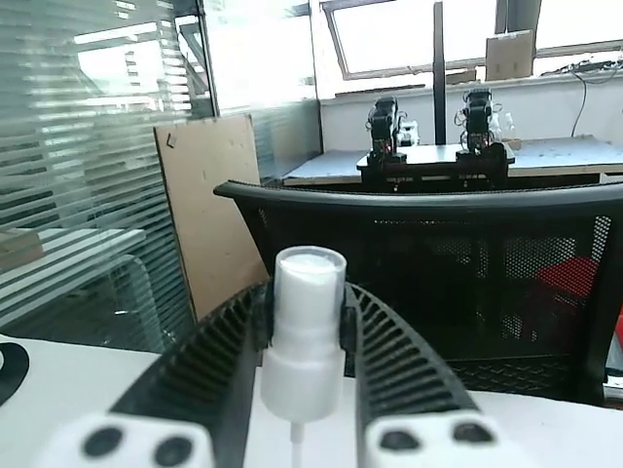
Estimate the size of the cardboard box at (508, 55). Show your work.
Physical size ≈ 21.0 cm
Endpoints: (486, 55), (532, 55)
Apparent size = 532 - 486 = 46 px
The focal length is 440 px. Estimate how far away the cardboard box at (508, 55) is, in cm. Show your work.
Distance from the camera = focal length × physical size / apparent size = 440 × 21.0 / 46 = 200.9 cm
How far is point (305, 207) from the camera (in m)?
0.55
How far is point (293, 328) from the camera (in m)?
0.13
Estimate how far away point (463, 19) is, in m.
2.21
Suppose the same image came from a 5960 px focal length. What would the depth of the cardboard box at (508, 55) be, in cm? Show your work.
Distance from the camera = focal length × physical size / apparent size = 5960 × 21.0 / 46 = 2720.9 cm
